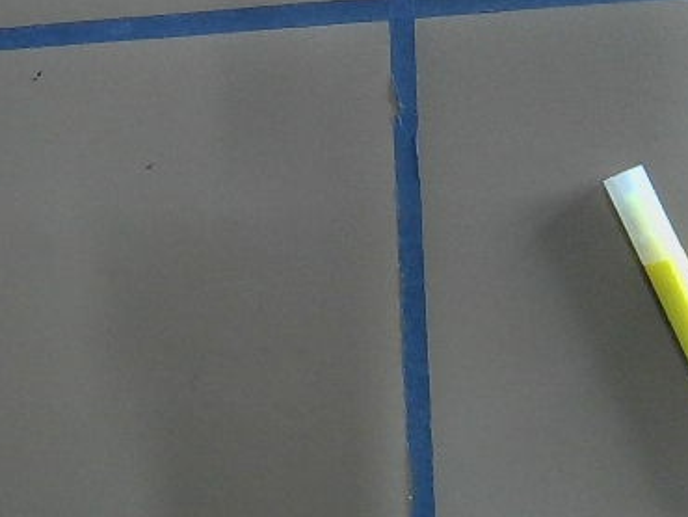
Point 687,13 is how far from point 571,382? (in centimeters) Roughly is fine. Roughly 15 centimetres.
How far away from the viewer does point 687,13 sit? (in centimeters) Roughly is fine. Roughly 34 centimetres.
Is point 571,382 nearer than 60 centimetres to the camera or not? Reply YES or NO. YES.
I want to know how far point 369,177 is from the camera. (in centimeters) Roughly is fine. Roughly 35 centimetres.
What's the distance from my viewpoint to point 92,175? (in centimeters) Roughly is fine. Roughly 36 centimetres.
